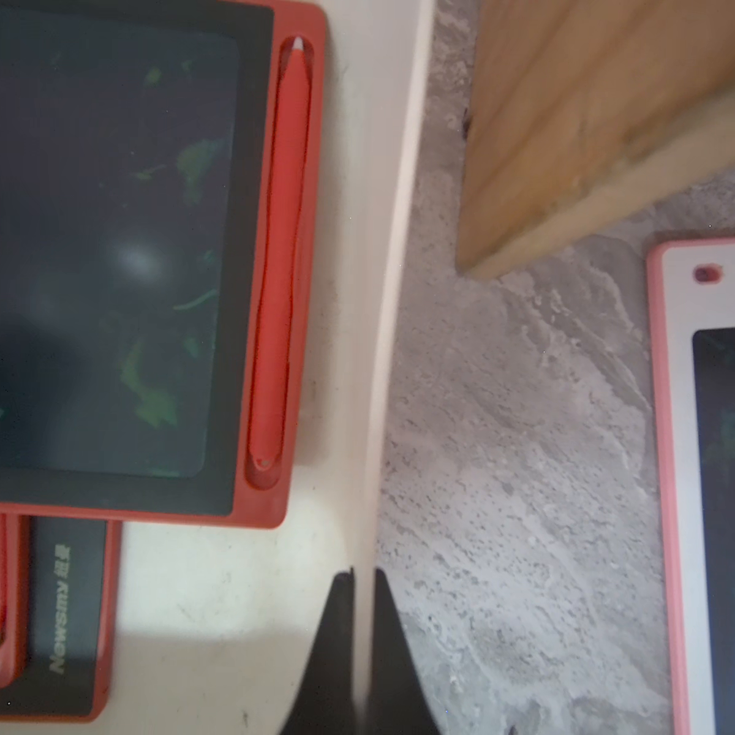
If a tracker's offset is estimated x minus true x (rightward positive), and it put the estimate on the stylus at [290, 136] when the truth was the writing tablet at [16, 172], is the offset positive or negative? Return JSON.
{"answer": "positive"}
To narrow the gap between the stylus and the writing tablet by nudging only the writing tablet, which side of the writing tablet do you touch, left or right, in the camera's view? Return JSON.
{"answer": "left"}
